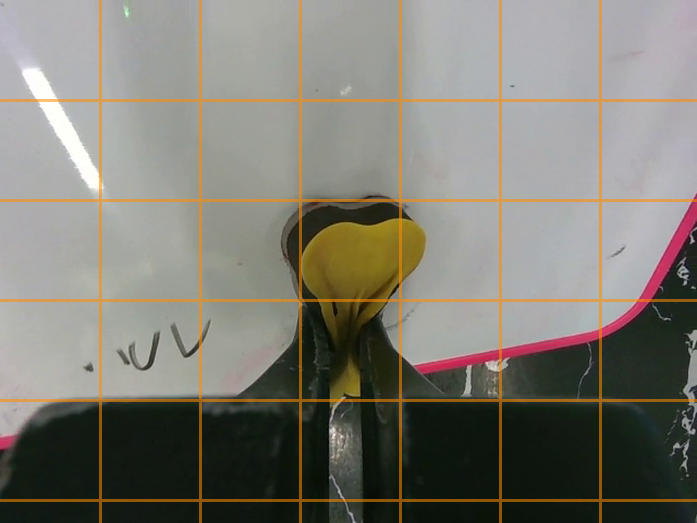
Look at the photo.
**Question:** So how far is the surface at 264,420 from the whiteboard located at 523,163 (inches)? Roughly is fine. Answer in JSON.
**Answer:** {"answer_in": 5}

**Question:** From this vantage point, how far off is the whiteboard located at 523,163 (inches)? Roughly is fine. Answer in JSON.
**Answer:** {"answer_in": 5}

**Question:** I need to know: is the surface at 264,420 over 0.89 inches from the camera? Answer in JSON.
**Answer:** {"answer": true}

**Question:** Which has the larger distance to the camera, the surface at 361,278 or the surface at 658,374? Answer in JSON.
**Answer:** {"answer": "surface at 658,374"}

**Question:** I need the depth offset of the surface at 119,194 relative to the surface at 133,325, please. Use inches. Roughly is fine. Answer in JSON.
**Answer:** {"answer_in": -1}

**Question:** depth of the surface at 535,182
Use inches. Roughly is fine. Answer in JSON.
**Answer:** {"answer_in": 5}

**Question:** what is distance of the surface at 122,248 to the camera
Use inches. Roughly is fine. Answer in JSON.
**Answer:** {"answer_in": 5}

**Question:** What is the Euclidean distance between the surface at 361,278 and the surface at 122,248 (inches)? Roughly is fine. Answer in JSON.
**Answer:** {"answer_in": 3}

